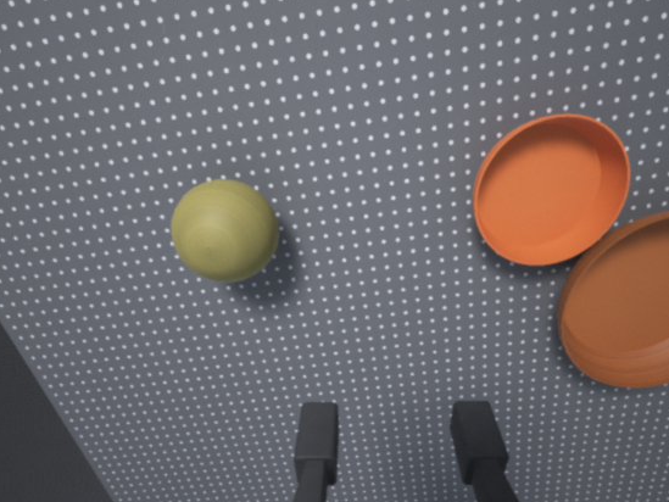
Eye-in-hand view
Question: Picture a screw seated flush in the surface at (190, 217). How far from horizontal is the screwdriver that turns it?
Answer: Roughly 52 deg

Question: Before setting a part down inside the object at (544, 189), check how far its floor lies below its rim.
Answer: Roughly 18 mm

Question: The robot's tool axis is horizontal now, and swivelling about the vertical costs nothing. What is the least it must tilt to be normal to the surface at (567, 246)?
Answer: Roughly 12 deg

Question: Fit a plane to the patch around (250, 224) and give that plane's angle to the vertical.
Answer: Roughly 40 deg

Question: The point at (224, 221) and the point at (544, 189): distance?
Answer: Roughly 181 mm

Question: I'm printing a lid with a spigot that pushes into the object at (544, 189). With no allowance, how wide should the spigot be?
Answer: Roughly 80 mm

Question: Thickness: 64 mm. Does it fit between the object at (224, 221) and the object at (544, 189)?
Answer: Yes

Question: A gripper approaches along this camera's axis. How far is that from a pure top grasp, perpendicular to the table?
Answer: Roughly 21 deg

